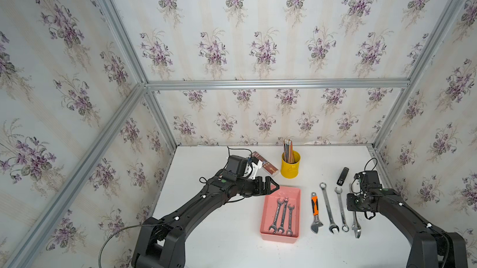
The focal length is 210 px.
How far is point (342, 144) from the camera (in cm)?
127.4
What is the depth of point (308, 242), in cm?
88.3
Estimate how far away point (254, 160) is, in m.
0.80
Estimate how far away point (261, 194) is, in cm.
73.7
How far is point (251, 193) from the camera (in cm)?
75.3
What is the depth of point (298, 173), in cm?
110.3
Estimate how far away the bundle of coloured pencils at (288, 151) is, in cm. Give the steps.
True span ~ 11.7 cm
Endpoints: (288, 139), (288, 163)
Apparent span = 163 - 139 = 24 px
Depth = focal length * true span / apparent span = 210 * 11.7 / 24 = 102.4 cm
